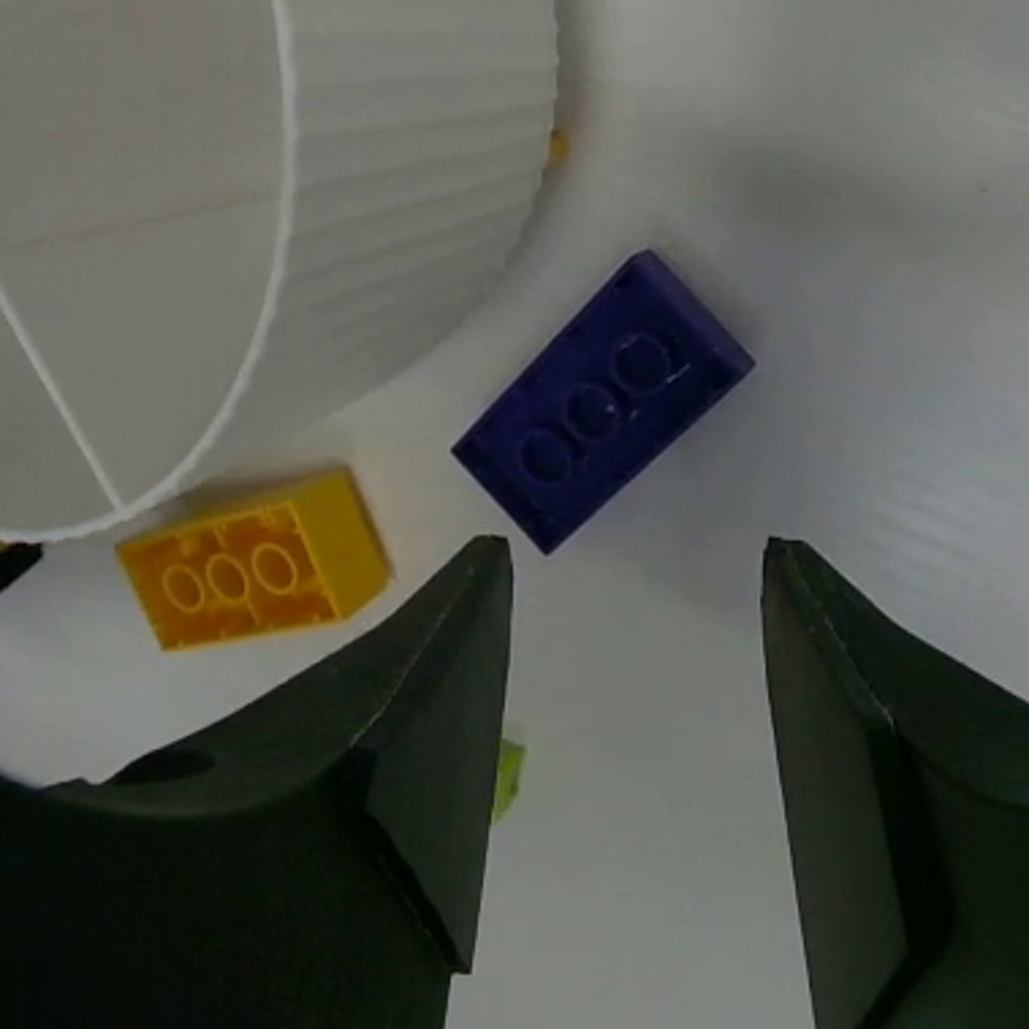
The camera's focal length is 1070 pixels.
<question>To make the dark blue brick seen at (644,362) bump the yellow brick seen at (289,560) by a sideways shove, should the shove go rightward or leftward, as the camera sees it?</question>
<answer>Leftward</answer>
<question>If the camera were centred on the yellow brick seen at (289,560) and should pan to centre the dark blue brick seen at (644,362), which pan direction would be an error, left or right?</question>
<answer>Left</answer>
